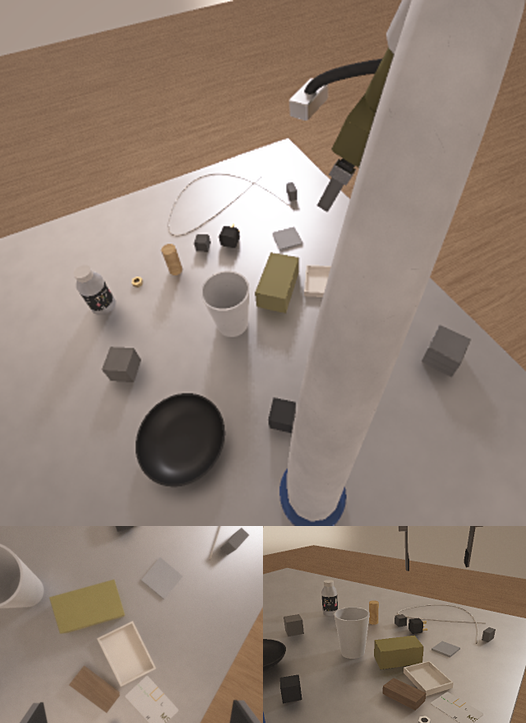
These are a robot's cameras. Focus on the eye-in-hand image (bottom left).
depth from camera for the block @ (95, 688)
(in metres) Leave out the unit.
0.338

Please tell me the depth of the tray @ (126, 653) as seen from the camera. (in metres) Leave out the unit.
0.359

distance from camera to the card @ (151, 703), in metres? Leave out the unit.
0.362

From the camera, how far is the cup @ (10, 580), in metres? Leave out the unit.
0.342

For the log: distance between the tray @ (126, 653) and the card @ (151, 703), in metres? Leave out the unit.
0.099

